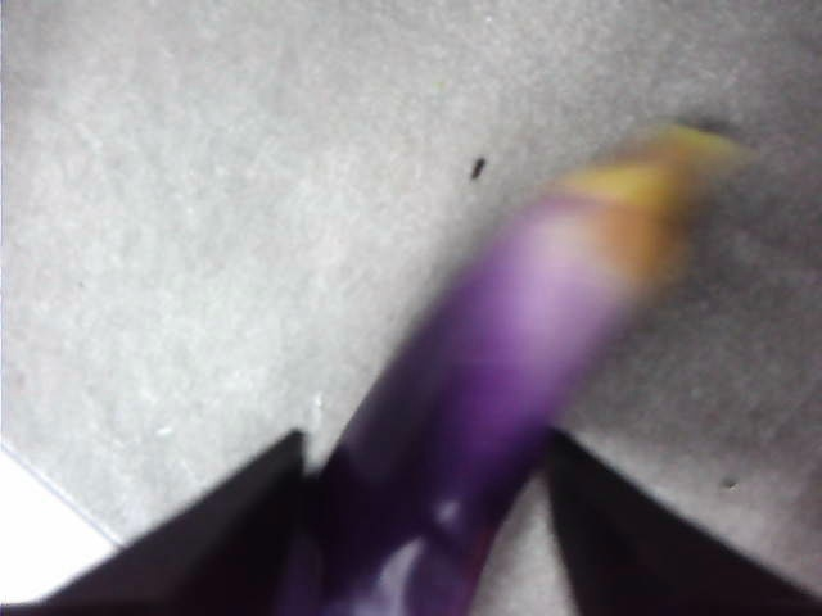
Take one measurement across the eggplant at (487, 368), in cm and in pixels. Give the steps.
Actual size ≈ 3.0 cm
Edges: (420, 326), (558, 412)
Size in pixels = sqrt((558 - 420)^2 + (412 - 326)^2) = 163 px
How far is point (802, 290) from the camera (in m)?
0.112
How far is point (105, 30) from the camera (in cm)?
15.0
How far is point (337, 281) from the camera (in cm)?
14.2
